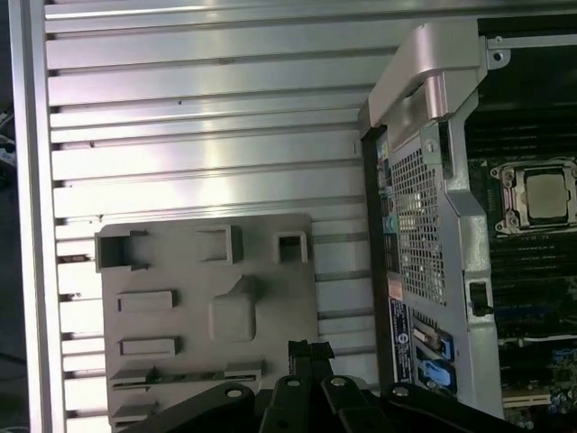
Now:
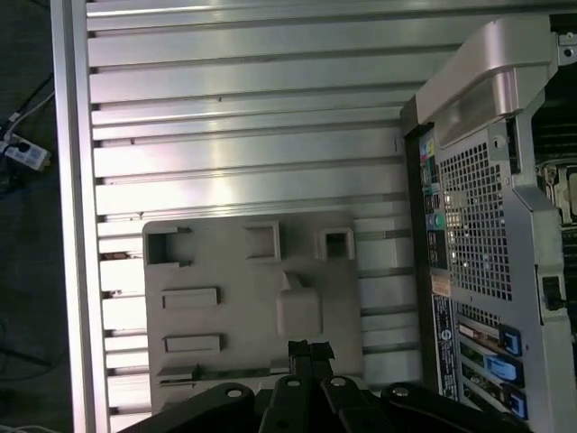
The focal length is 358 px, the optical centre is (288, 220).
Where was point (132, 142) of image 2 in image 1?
[92, 145]
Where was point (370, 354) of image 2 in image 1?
hidden
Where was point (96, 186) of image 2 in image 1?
[54, 189]
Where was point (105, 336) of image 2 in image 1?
[62, 339]
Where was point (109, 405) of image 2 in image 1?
[66, 408]
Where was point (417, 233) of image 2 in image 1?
[374, 236]
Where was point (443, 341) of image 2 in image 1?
[399, 344]
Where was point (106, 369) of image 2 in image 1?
[64, 372]
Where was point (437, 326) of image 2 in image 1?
[394, 329]
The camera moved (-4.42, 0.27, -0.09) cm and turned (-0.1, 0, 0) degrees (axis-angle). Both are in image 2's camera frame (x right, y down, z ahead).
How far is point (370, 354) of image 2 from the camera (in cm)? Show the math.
Match in image 1: hidden, so can't triangulate
Depth by eye ≈ 37.2 cm
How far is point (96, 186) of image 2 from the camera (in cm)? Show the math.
Match in image 1: (54, 189)
Lens distortion: small
Corrected for the turn = (54, 189) rotated by (0.1, 0, 0) degrees = (54, 188)
Shift in x = 54 − 96 = -42 px
Pixels from centre = 54 − 288 = -234 px
Depth = (focal length × move right − pixels from centre × move ahead) ÷ shift = (358 × (-4.42) − (-234) × (-0.09)) ÷ (-42) = (-1582.36 − 21.06) ÷ (-42) = -1603.42 ÷ (-42) = 38.2 cm
